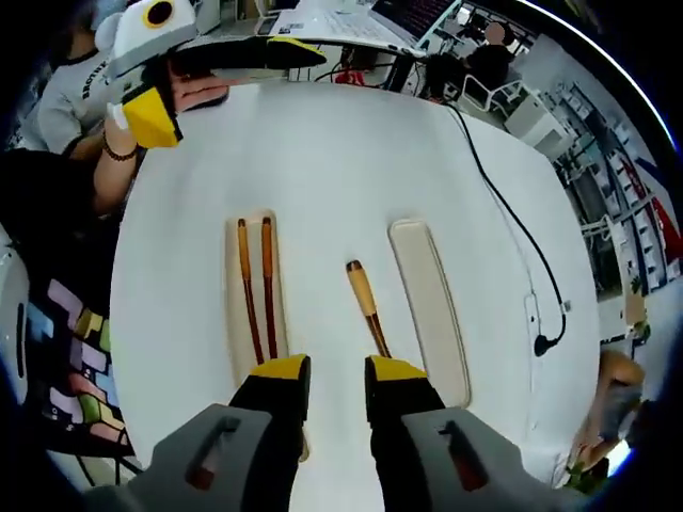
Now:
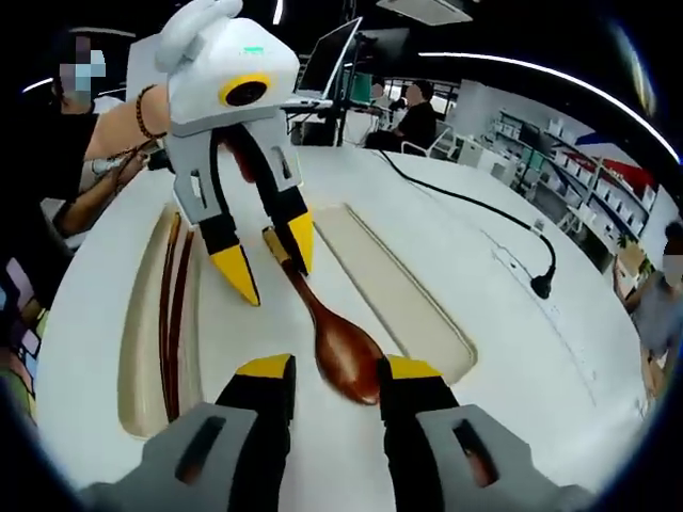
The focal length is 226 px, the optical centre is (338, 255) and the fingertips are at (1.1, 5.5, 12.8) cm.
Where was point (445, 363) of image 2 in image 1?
[448, 398]
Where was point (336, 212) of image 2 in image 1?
[415, 232]
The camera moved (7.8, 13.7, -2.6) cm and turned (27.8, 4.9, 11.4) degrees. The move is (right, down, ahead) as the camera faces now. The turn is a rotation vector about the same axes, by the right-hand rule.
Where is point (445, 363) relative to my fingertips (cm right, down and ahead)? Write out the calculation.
Same point in image 1: (448, 398)
Lens distortion: too large to triangulate
Estimated depth ≈ 13.6 cm
Right of the camera ≈ 7.7 cm
Down from the camera ≈ 7.8 cm
Offset = (right, down, depth) − fingertips = (7.7, 7.8, 13.6) − (1.1, 5.5, 12.8) = (6.6, 2.3, 0.8) cm
Is that point where the fingertips would close? no
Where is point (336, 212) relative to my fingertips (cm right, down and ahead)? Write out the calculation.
Same point in image 1: (415, 232)
Lens distortion: small
Corrected for the turn = (415, 232) rotated by (-27.8, -4.9, -11.4) degrees = (402, 331)
Parallax in y = 331 − 212 = 119 px
Pixels from centre = 331 − 255 = 76 px
Depth = (focal length × move down − pixels from centre × move ahead) / parallax = (226 × 13.7 − 76 × (-2.6)) / 119 = (3096.2 − (-197.6)) / 119 = 3293.8 / 119 = 27.7 cm
Right of the camera = (x − centre x) × depth / focal length = (336 − 338) × 27.7 / 226 = -0.2 cm
Down from the camera = (y − centre y) × depth / focal length = (212 − 255) × 27.7 / 226 = -5.3 cm
Offset = (right, down, depth) − fingertips = (-0.2, -5.3, 27.7) − (1.1, 5.5, 12.8) = (-1.3, -10.8, 14.9) cm
Is that point where the fingertips would close? no
